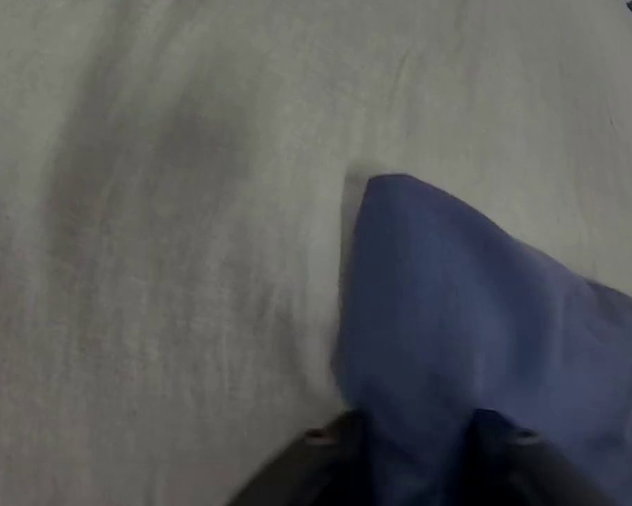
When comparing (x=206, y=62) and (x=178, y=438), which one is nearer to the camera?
(x=178, y=438)

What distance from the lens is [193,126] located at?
0.111 metres

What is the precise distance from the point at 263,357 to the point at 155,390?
1.15 inches

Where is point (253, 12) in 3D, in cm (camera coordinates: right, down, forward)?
(-2.8, -8.7, 13.0)

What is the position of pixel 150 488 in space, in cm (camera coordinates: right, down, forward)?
(-4.3, 5.6, 8.2)

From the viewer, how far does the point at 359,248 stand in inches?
4.81

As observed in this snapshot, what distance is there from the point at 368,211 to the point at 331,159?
2.2 cm

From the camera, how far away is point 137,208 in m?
0.099

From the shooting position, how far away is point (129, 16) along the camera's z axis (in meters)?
0.109

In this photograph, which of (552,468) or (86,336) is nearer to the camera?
(552,468)

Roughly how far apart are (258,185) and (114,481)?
88mm

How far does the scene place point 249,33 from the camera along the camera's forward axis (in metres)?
0.127

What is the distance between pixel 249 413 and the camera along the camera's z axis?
97mm

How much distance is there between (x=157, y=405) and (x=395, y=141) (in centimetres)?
11.8

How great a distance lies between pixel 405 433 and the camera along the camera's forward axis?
10.5 cm

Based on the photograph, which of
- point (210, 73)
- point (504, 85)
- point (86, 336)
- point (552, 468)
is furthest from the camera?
point (504, 85)

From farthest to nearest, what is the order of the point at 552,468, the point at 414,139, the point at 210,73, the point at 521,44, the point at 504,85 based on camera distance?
the point at 521,44 > the point at 504,85 > the point at 414,139 > the point at 210,73 > the point at 552,468

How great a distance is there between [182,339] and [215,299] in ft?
0.045

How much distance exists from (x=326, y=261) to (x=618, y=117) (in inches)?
14.15

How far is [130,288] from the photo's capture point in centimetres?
9.4

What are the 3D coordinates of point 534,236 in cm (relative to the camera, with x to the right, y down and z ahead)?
(10.4, -0.8, 16.9)

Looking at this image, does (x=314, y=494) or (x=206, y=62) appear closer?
(x=314, y=494)

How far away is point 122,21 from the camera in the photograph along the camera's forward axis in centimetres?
10.8
